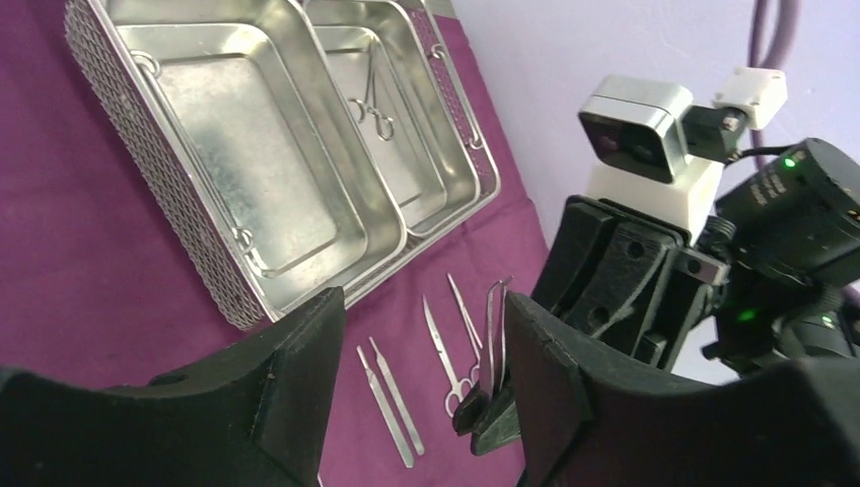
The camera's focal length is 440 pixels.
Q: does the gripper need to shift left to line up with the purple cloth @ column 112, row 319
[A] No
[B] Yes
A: [B]
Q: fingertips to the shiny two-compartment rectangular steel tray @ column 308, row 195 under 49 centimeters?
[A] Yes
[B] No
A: [A]
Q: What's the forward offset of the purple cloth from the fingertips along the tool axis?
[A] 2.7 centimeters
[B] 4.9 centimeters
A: [B]
